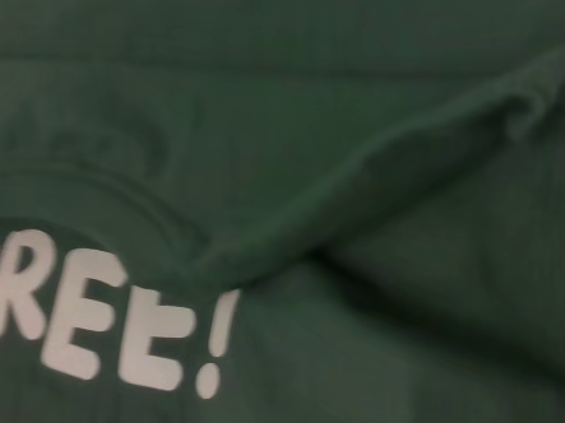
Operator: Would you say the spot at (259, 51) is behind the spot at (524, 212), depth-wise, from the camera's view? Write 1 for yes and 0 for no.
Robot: 1
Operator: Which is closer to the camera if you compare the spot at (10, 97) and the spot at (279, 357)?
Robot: spot at (279, 357)
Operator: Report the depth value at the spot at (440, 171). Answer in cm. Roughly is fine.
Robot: 27
